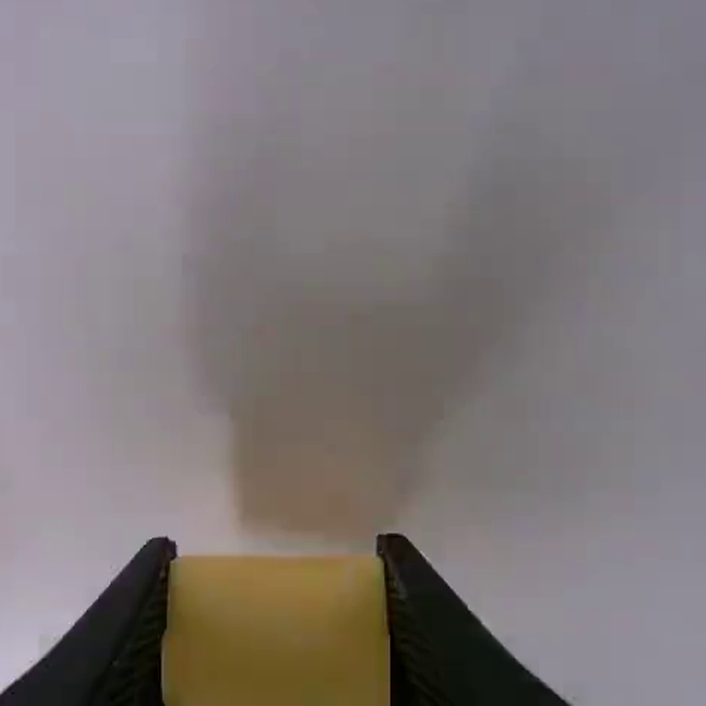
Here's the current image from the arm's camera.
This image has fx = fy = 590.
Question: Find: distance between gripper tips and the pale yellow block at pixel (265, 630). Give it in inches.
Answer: 0.5 in

